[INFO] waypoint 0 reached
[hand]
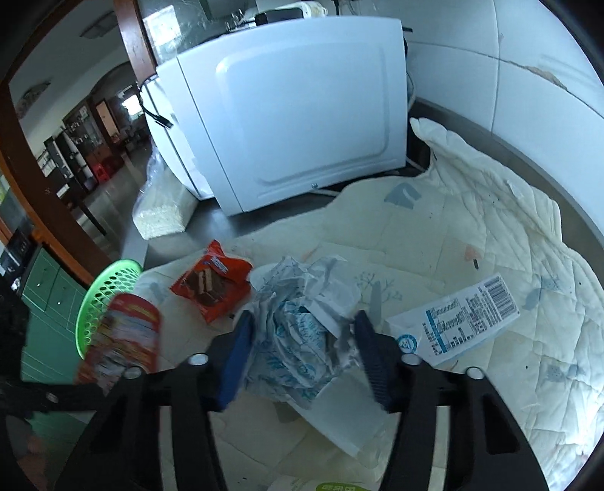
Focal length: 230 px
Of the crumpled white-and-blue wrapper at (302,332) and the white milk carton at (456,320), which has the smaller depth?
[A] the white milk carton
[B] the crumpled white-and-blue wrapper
[B] the crumpled white-and-blue wrapper
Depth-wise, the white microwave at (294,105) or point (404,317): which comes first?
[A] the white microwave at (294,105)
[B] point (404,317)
[B] point (404,317)
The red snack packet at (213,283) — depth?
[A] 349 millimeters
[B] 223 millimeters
[B] 223 millimeters
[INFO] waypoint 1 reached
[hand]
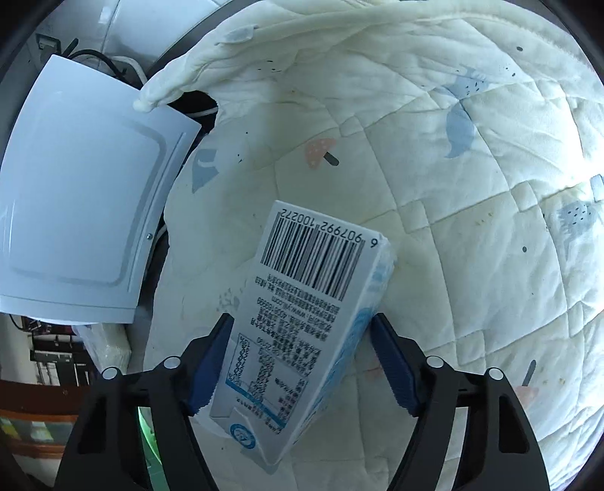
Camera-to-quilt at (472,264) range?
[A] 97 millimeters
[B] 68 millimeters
[A] 97 millimeters
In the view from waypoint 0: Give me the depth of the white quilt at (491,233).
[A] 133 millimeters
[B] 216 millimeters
[B] 216 millimeters
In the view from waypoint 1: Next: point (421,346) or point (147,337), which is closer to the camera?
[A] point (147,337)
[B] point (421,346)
[B] point (421,346)
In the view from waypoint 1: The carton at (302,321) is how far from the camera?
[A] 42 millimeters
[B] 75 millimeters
[B] 75 millimeters
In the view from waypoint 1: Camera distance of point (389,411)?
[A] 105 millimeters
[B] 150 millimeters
[A] 105 millimeters
